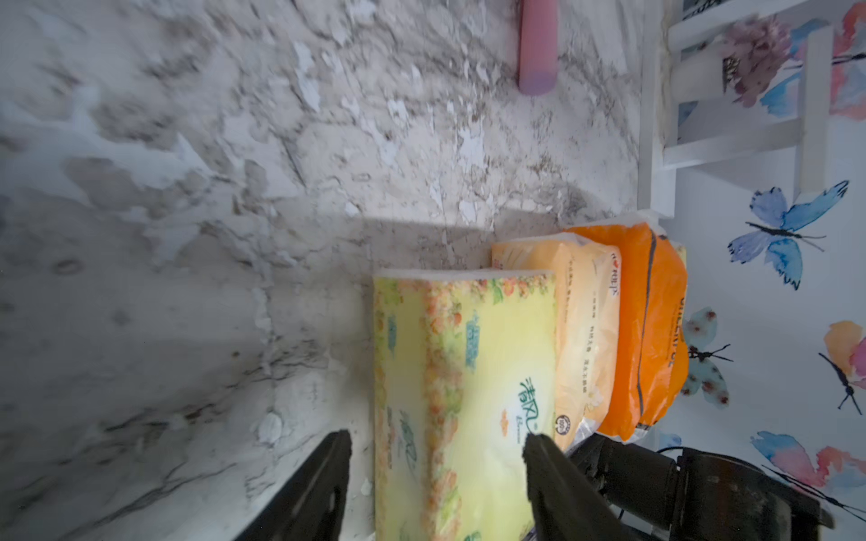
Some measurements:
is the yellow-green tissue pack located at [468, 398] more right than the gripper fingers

yes

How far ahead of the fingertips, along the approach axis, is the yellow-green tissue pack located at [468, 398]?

2.2 centimeters

